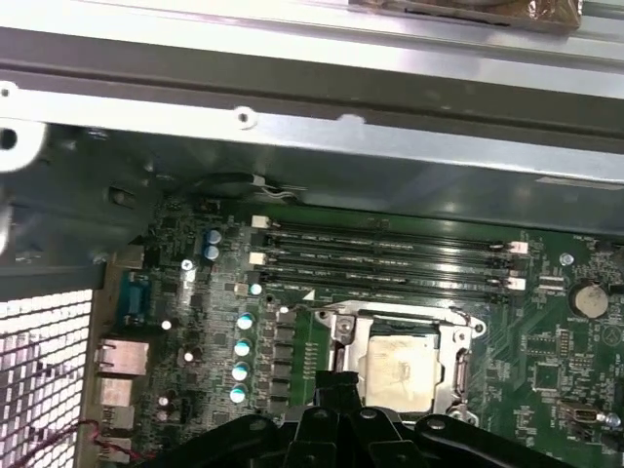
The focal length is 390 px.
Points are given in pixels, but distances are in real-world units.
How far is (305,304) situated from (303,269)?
0.021m

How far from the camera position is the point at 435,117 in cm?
8.3

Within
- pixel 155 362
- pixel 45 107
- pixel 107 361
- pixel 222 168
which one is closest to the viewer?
pixel 45 107

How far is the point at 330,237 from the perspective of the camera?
9.02 inches

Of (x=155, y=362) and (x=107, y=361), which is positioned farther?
(x=155, y=362)

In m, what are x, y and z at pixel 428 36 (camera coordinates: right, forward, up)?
(0.082, 0.265, 0.139)

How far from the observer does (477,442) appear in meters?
0.101

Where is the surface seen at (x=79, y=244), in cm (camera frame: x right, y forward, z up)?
(-8.3, 13.9, -0.2)

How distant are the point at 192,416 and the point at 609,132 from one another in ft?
0.754

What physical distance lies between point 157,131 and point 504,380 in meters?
0.237

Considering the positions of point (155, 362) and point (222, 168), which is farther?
point (155, 362)

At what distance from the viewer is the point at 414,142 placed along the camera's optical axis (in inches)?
3.26

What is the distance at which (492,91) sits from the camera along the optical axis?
0.270 ft

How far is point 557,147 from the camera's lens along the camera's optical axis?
0.275 feet

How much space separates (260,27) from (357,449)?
10.20 inches

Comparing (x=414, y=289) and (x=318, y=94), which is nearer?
(x=318, y=94)

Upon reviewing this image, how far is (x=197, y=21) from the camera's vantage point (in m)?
0.259

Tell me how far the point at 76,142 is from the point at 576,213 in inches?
8.11

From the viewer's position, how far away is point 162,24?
0.258 m

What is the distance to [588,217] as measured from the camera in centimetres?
18.9

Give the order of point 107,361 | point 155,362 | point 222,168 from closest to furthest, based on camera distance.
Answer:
point 222,168 < point 107,361 < point 155,362

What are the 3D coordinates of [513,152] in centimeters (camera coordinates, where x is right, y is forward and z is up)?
(4.4, 8.3, 1.9)

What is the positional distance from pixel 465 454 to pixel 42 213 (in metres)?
0.131
